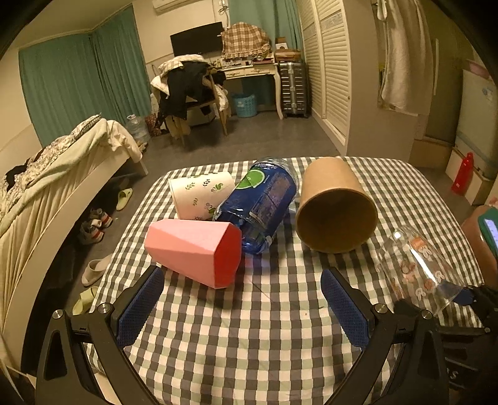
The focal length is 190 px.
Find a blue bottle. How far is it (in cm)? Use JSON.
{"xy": [256, 207], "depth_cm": 18.0}
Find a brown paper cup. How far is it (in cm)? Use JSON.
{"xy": [336, 217], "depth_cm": 21.6}
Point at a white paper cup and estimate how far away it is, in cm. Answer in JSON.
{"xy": [198, 196], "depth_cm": 22.4}
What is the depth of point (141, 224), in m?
0.277
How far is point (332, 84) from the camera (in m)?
1.227
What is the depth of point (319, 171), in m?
0.192
